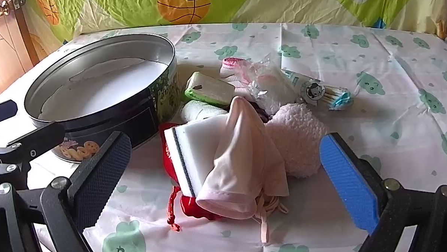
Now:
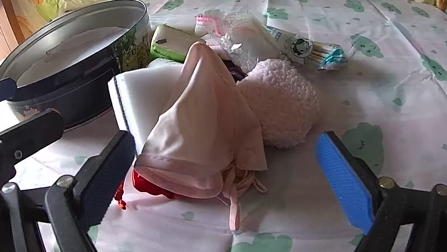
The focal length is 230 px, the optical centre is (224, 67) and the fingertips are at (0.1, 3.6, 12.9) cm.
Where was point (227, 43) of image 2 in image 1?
[254, 89]
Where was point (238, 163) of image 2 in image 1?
[265, 191]
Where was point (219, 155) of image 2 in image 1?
[254, 186]
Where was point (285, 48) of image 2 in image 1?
[301, 92]
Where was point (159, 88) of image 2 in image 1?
[211, 138]
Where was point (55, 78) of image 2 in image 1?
[96, 116]
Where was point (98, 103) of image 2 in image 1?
[135, 138]
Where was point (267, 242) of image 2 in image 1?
[289, 251]
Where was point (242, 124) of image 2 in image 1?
[270, 160]
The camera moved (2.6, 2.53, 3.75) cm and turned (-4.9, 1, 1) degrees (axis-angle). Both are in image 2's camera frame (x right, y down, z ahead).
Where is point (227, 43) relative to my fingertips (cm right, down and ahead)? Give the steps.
Same point in image 1: (254, 89)
Lens distortion: small
Corrected for the turn = (254, 89) rotated by (4.9, -1, -1) degrees = (250, 69)
Disparity in y = 69 − 43 = 26 px
Pixels from centre = 69 − 67 = 2 px
Depth = (focal length × move down − pixels from centre × move ahead) / disparity = (230 × 2.53 − 2 × 3.75) / 26 = (581.9 − 7.5) / 26 = 574.4 / 26 = 22.1 cm
Right of the camera = (x − centre x) × depth / focal length = (227 − 224) × 22.1 / 230 = 0.3 cm
Down from the camera = (y − centre y) × depth / focal length = (43 − 67) × 22.1 / 230 = -2.3 cm
From the fingertips = (right, down, depth) − fingertips = (0.3, -2.3, 22.1) − (0.1, 3.6, 12.9) = (0.2, -5.9, 9.2) cm
Would closing now pinch that exact spot? no
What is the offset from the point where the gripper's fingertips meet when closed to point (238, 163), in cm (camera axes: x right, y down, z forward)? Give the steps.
Same point in image 1: (265, 191)
Lens distortion: too large to triangulate
Depth by eye ≈ 15.3 cm
Right of the camera ≈ 1.0 cm
Down from the camera ≈ 6.8 cm
From the fingertips = (right, down, depth) − fingertips = (1.0, 6.8, 15.3) − (0.1, 3.6, 12.9) = (0.9, 3.2, 2.4) cm
Would closing now pinch that exact spot? no
